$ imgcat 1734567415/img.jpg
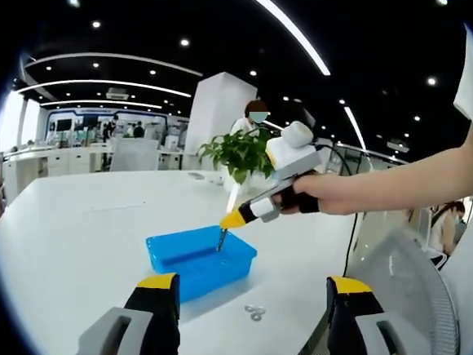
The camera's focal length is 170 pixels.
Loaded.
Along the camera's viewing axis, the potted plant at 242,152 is 72.4 cm out.
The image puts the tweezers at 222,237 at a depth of 28.3 cm.
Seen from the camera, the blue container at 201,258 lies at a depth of 31.4 cm.
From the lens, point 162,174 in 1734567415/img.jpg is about 100.4 cm away.
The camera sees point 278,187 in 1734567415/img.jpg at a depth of 23.4 cm.
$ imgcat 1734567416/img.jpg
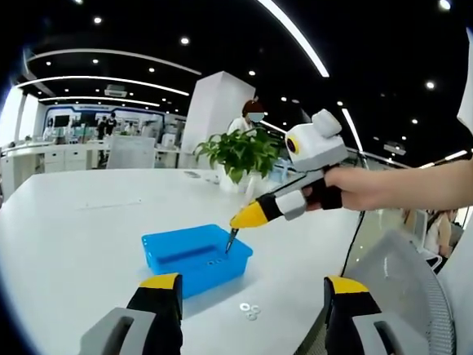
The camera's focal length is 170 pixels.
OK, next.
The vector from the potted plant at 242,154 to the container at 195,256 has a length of 49.6 cm.
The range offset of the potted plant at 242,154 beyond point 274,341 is 58.2 cm.
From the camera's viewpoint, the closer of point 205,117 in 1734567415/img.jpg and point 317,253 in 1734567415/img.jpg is point 317,253 in 1734567415/img.jpg.
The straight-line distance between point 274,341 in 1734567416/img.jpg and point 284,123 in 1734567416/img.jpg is 540.9 cm.
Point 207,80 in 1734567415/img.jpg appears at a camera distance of 340.4 cm.
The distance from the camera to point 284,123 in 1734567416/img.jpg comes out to 501.0 cm.
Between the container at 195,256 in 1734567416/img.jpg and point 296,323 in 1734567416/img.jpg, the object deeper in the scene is the container at 195,256 in 1734567416/img.jpg.
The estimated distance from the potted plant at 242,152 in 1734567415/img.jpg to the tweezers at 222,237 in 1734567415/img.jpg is 49.0 cm.
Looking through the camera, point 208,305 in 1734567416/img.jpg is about 20.2 cm away.
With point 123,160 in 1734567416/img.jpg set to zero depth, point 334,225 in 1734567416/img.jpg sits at -73.2 cm.
